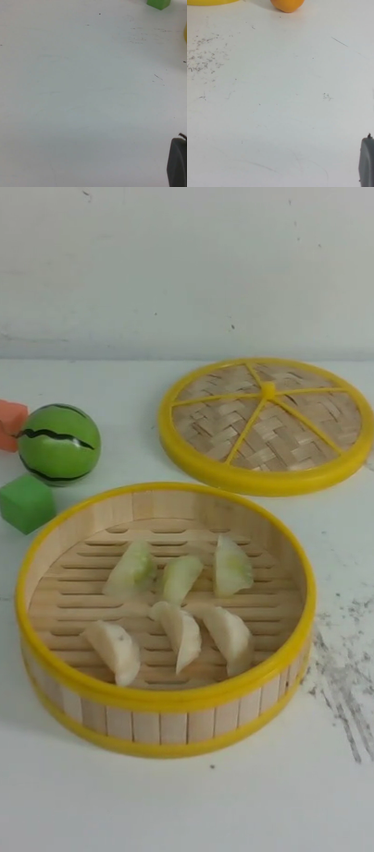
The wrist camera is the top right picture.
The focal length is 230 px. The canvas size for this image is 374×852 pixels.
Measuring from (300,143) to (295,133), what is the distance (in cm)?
1.4

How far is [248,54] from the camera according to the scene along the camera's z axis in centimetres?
35.9

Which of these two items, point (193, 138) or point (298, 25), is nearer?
point (193, 138)

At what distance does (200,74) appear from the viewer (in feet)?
1.069

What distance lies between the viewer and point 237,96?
11.63 inches

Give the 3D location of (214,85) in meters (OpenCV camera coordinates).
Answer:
(-0.086, -0.011, 0.311)

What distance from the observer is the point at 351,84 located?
1.006 ft

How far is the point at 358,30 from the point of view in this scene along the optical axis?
404 millimetres

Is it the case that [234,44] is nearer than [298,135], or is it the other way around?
[298,135]

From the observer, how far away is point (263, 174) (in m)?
0.219

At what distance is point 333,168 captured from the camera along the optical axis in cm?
22.3

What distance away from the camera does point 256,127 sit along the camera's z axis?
0.259 metres

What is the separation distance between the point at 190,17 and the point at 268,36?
0.151 m

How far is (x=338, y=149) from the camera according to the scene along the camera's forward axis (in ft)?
0.781

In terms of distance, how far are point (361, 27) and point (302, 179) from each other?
0.992 ft

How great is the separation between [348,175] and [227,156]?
117 mm

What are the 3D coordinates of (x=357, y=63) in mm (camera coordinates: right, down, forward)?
(111, -44, 339)

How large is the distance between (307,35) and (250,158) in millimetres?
237

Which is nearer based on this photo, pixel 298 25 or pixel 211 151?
pixel 211 151

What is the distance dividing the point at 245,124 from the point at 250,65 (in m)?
0.108

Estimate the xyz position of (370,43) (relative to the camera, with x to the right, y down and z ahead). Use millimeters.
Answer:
(144, -79, 376)
